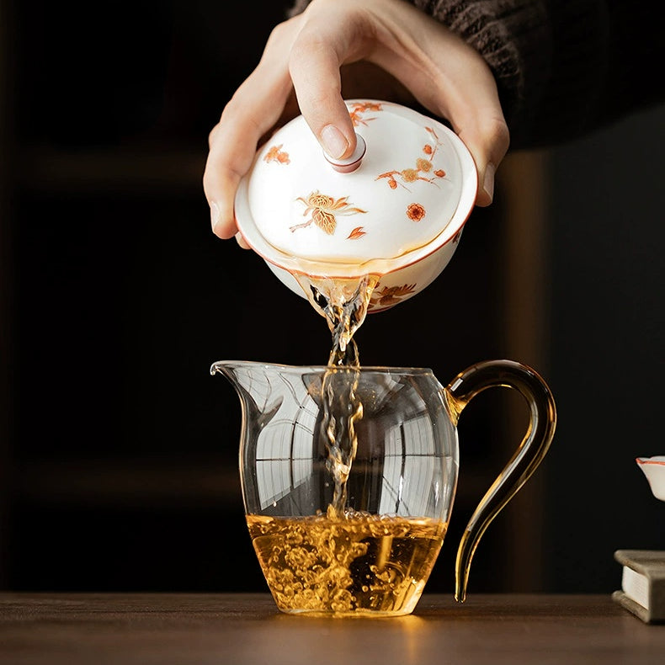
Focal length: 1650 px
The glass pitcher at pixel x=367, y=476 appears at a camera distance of 23.7 inches.
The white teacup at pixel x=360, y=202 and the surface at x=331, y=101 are 1.7 inches apart.
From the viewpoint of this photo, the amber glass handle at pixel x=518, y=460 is 25.0 inches away.
